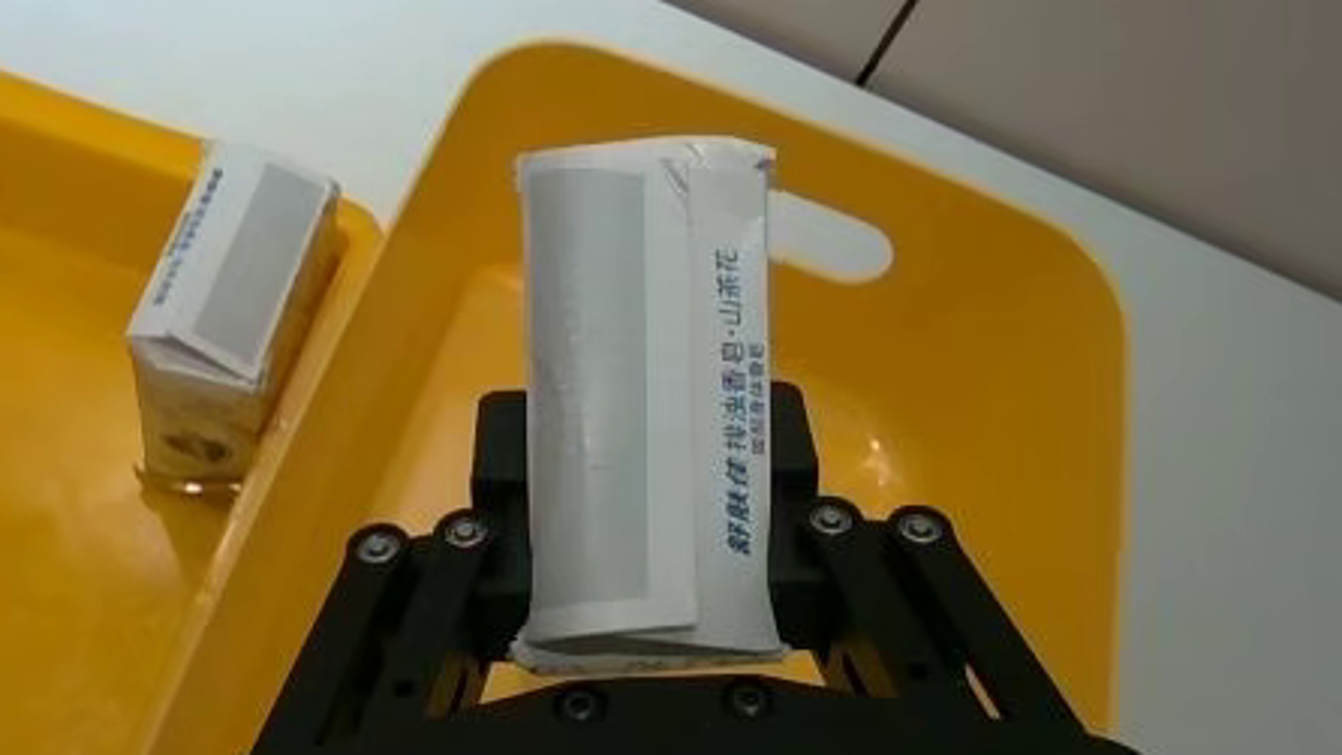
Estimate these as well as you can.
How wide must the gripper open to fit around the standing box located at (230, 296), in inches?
about 1.5 in
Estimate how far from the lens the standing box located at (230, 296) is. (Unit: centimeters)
about 28.0 cm
